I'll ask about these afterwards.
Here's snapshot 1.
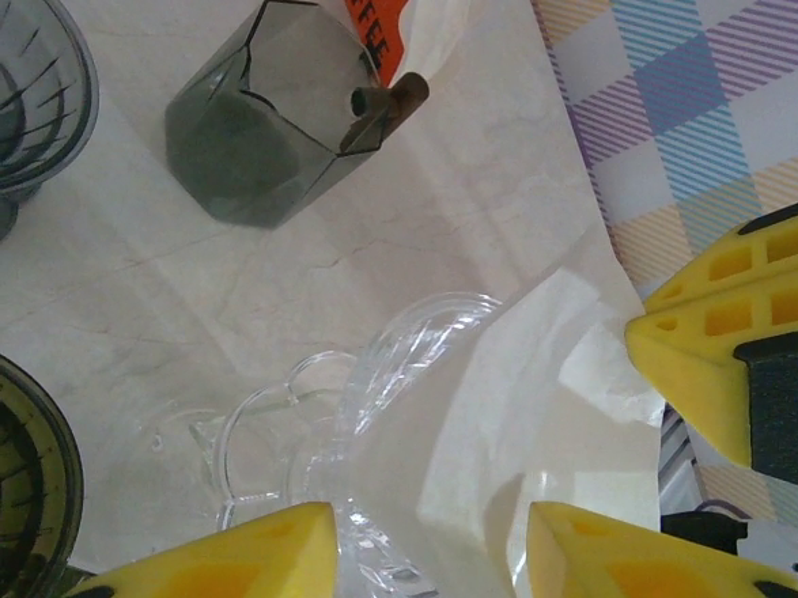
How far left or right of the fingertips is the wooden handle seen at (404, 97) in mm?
Left 13 mm.
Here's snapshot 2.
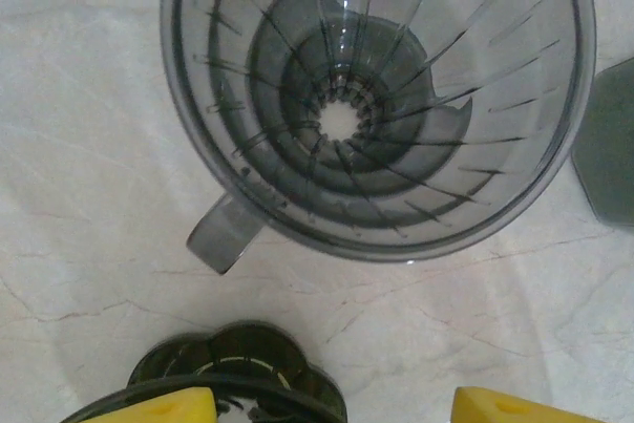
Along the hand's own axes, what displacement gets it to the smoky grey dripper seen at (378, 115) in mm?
Right 19 mm, up 49 mm, forward 107 mm.
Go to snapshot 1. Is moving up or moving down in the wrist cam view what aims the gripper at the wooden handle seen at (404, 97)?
Up.
